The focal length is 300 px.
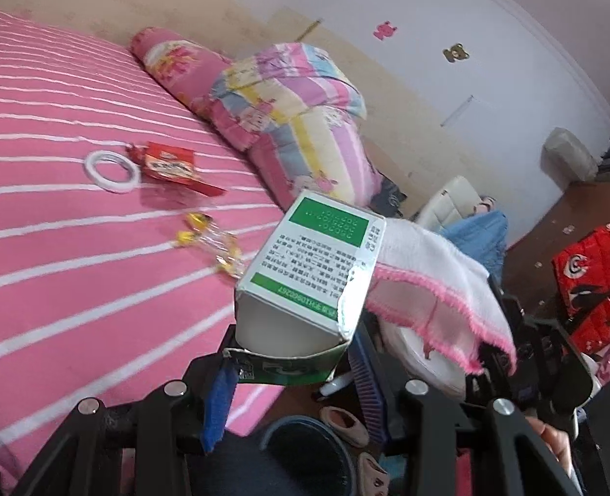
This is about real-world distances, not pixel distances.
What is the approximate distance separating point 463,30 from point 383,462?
262.8cm

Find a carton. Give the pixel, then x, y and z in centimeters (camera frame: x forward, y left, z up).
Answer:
[308, 274], at (10.0, -0.1, -0.9)

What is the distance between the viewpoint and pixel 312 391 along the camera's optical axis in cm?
112.5

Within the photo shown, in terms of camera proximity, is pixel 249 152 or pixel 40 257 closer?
pixel 40 257

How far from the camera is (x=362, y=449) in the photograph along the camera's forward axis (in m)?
1.035

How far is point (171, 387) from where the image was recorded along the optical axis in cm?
7.4

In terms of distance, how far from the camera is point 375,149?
6.264 ft

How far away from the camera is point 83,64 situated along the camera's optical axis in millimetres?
586

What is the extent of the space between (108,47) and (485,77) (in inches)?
86.06

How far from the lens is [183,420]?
67mm

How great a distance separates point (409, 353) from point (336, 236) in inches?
35.89

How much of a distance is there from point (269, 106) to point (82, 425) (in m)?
0.868

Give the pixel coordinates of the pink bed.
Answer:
[29, 241]

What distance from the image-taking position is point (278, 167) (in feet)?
2.784

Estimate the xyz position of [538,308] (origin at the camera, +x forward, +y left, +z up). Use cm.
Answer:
(99.0, -101.3, -25.1)

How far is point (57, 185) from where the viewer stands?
305mm

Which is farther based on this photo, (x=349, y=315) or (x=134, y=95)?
(x=134, y=95)

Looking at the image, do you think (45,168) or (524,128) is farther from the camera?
(524,128)

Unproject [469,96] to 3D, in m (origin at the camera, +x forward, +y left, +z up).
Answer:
(1.614, -1.106, 1.017)
